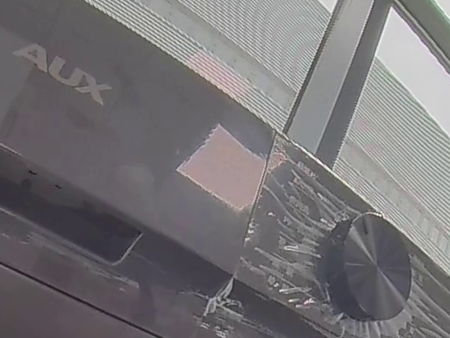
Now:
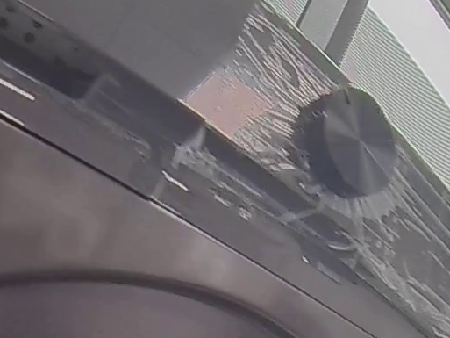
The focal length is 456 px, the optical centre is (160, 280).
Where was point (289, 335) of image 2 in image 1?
out of view
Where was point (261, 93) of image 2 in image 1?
[283, 232]
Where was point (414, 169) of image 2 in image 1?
[428, 275]
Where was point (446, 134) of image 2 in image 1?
out of view
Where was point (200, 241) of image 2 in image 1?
out of view
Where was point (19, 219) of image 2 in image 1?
out of view
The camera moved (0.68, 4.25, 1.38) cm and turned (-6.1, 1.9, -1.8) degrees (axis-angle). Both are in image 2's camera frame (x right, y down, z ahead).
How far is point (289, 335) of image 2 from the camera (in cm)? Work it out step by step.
In image 1: out of view, so can't triangulate
Estimated depth ≈ 24.5 cm
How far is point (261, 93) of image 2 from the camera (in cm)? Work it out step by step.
In image 1: (283, 232)
Lens distortion: too large to triangulate
Estimated depth ≈ 20.1 cm
